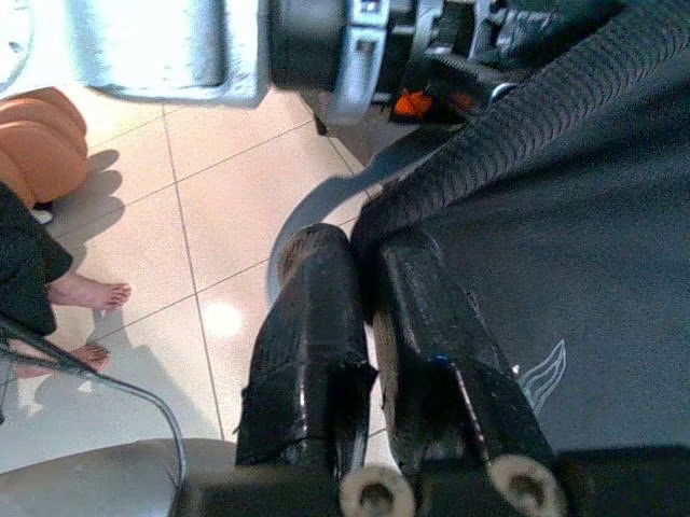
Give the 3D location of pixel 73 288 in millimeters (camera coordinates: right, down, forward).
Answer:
(-567, 68, 910)

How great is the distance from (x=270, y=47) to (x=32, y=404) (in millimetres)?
1082

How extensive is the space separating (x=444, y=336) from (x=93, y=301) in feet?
3.404

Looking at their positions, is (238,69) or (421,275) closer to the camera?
(421,275)

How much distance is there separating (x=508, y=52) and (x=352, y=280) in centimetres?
8.5

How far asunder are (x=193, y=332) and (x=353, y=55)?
0.899 meters

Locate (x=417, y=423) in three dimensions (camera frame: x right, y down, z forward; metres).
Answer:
(0.011, 0.026, 0.066)

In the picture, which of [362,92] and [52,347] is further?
[52,347]

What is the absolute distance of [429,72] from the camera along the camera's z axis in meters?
0.115

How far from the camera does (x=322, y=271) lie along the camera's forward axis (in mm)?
73

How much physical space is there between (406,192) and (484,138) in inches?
0.63

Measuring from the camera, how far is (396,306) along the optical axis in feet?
0.220

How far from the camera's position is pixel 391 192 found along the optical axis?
0.267 feet

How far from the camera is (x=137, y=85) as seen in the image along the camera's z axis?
9.8 cm

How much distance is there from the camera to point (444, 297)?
6.7 cm

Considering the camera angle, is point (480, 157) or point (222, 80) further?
point (222, 80)

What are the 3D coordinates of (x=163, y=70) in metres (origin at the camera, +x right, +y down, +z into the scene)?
(-0.041, -0.042, 0.098)

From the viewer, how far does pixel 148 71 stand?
0.097 meters

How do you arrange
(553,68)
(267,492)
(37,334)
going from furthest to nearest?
(37,334), (553,68), (267,492)

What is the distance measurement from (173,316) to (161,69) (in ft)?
3.014

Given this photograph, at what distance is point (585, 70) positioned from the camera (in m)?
0.070

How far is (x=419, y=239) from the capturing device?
0.078m

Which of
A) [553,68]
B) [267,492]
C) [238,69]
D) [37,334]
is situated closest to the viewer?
[267,492]
